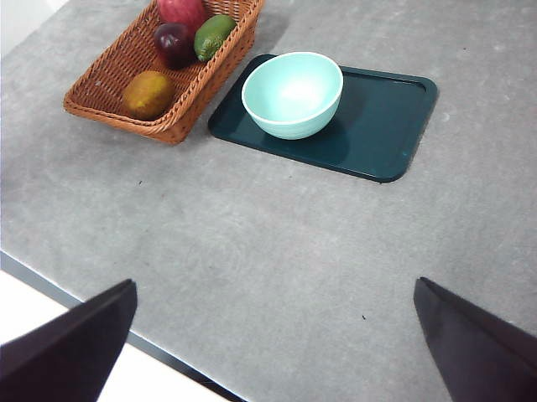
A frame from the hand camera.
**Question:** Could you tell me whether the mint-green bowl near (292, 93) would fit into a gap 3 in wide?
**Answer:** no

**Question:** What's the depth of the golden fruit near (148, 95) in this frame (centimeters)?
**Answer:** about 49.4 cm

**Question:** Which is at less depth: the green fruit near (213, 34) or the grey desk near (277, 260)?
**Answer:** the grey desk

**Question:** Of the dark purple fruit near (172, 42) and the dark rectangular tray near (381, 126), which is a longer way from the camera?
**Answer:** the dark purple fruit

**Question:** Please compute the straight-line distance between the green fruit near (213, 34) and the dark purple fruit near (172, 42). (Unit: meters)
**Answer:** about 0.060 m

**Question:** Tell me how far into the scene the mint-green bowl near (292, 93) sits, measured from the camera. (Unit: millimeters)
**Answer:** about 495 mm

